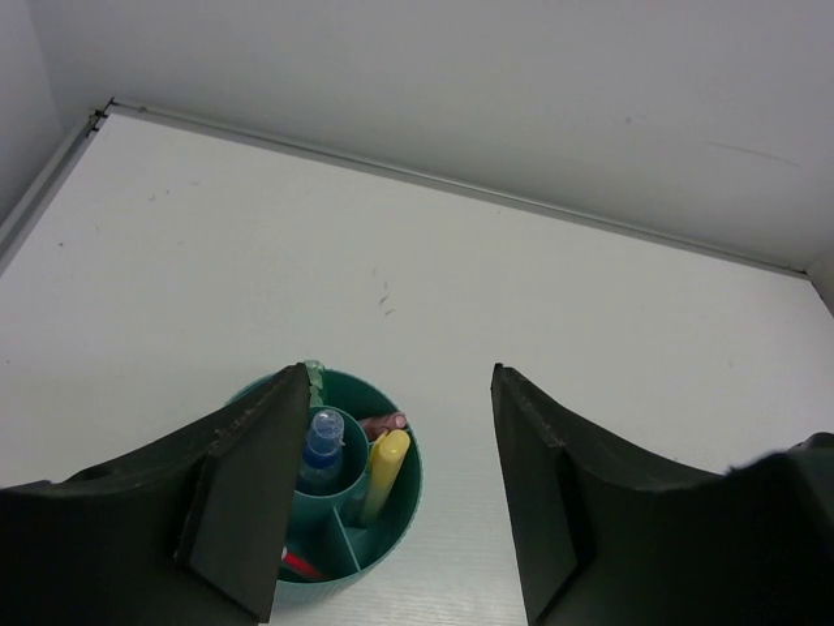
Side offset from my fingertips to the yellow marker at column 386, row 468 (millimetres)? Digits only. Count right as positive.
-15
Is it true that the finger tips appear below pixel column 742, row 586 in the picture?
no
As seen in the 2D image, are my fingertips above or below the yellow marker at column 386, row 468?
above
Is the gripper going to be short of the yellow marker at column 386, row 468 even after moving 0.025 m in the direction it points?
yes
